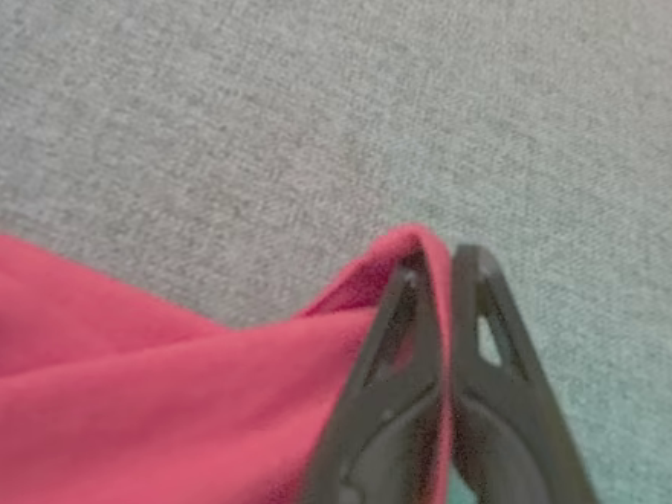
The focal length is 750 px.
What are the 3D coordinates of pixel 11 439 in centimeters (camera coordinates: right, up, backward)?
(-3.7, -2.2, -9.4)

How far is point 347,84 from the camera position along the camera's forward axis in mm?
141

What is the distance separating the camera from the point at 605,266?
13.8 centimetres

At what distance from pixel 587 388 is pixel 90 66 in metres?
0.098

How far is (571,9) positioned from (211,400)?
0.434 feet

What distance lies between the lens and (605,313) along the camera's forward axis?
133mm

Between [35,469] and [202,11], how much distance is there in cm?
8.3

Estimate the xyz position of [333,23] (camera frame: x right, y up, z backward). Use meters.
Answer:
(0.000, 0.045, -0.148)

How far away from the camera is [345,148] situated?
13.4cm

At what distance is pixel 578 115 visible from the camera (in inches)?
6.14

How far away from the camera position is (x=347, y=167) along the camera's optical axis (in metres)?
0.132

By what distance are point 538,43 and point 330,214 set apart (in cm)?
7.3

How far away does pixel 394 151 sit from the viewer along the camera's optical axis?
0.448 ft

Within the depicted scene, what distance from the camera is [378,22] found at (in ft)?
0.497

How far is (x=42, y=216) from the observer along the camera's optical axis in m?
0.112

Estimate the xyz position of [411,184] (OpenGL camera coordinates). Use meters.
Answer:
(0.014, 0.012, -0.134)

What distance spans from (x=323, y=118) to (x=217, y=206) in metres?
0.027
